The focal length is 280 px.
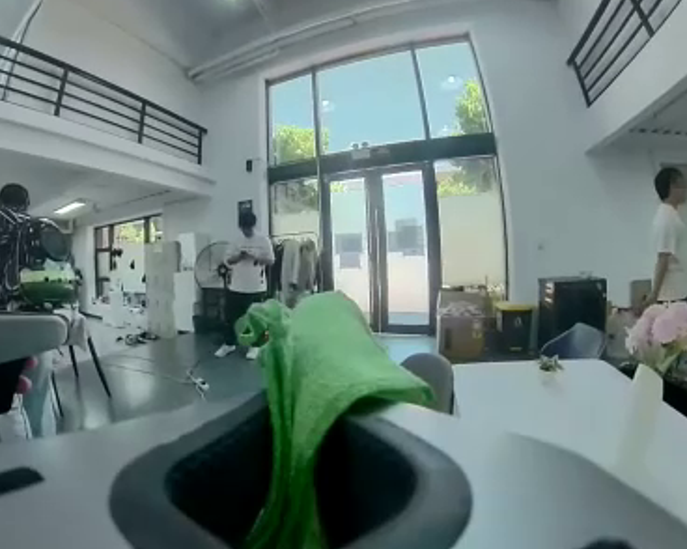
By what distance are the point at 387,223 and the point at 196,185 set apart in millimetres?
3005

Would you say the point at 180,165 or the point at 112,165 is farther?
the point at 180,165

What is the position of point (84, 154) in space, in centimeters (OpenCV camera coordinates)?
(-283.6, -131.4, 216.0)

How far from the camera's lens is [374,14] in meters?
3.077

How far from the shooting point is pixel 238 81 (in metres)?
3.992

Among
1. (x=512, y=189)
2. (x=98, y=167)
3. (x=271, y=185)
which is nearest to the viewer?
(x=98, y=167)

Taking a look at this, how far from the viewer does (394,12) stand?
3.048m

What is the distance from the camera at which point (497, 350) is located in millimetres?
3068

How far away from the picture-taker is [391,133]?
12.327 feet

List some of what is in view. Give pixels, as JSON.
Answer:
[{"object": "cloth", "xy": [303, 394]}]

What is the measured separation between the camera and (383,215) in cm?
387.7

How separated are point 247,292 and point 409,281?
2134mm

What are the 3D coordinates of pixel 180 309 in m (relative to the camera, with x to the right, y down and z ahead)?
(-2.564, 0.590, 3.990)

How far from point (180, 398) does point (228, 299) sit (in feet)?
4.401

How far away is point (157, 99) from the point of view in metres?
3.211

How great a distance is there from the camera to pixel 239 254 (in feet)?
9.577

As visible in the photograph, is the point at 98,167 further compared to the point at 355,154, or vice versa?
the point at 355,154

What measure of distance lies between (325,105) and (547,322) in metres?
4.149
